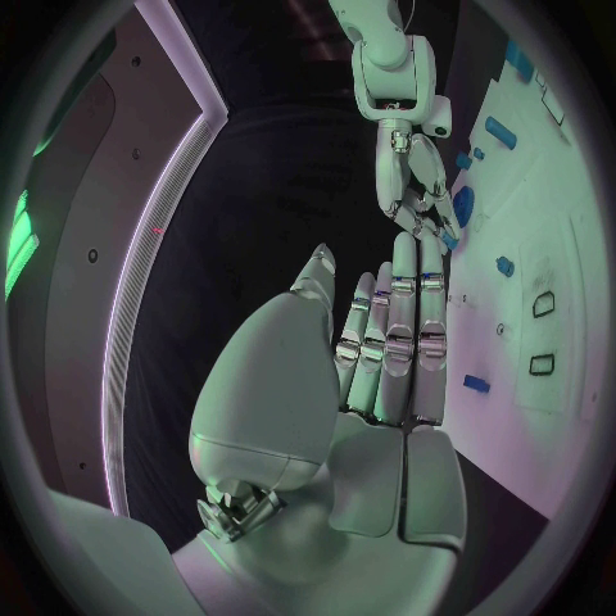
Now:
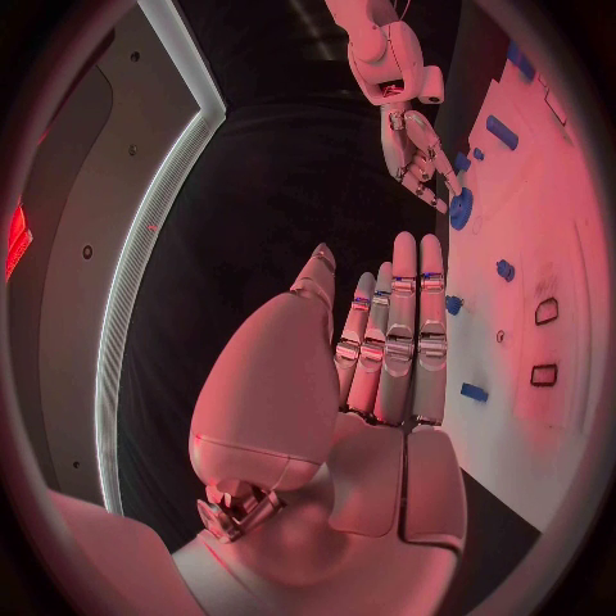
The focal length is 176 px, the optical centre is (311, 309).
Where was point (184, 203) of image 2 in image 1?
[187, 205]
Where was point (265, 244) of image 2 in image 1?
[268, 245]
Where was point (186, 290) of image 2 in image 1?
[191, 291]
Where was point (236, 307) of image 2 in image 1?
[241, 307]
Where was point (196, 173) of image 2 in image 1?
[199, 176]
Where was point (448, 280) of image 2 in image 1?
[451, 277]
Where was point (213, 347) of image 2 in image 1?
[218, 347]
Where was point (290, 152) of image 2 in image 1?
[292, 153]
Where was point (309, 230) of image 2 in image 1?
[313, 230]
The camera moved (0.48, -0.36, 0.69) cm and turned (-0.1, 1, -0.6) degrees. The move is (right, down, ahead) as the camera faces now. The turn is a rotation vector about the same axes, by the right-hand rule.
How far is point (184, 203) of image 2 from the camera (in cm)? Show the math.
In image 1: (187, 205)
Lens distortion: too large to triangulate
Estimated depth ≈ 91.5 cm
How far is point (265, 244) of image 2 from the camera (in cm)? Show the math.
In image 1: (268, 245)
Lens distortion: too large to triangulate
Estimated depth ≈ 71.6 cm
